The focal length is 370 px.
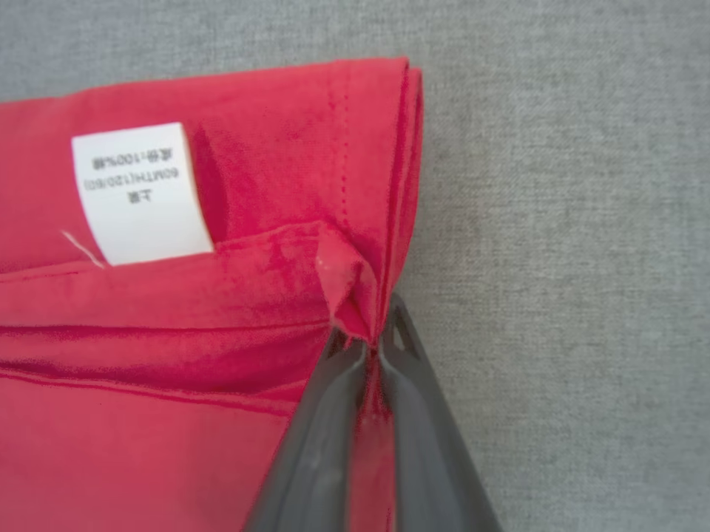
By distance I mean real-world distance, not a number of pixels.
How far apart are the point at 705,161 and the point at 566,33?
49 millimetres

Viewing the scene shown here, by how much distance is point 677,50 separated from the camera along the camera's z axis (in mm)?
90

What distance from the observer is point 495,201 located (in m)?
0.10

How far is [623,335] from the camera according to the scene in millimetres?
88

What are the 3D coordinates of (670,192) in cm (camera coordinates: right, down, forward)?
(8.1, -1.9, 8.7)

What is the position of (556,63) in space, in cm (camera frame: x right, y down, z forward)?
(5.3, -5.3, 9.5)

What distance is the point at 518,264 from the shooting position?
0.306 feet

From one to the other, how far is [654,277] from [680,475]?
0.06m

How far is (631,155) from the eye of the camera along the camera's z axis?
0.294 feet

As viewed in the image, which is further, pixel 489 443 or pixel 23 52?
pixel 23 52

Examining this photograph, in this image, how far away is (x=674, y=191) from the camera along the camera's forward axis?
0.286 feet

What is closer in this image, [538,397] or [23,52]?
[538,397]

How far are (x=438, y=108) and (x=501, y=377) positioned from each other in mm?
74

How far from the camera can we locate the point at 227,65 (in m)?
0.11

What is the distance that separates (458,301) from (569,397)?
3.9cm

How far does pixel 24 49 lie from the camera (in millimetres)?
127

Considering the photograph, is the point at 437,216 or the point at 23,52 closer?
the point at 437,216

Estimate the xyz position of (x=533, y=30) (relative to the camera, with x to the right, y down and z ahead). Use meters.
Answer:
(0.047, -0.063, 0.097)

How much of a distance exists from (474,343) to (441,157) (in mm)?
51

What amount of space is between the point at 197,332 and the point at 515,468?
3.84 inches

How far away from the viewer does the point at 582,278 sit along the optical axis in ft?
0.30
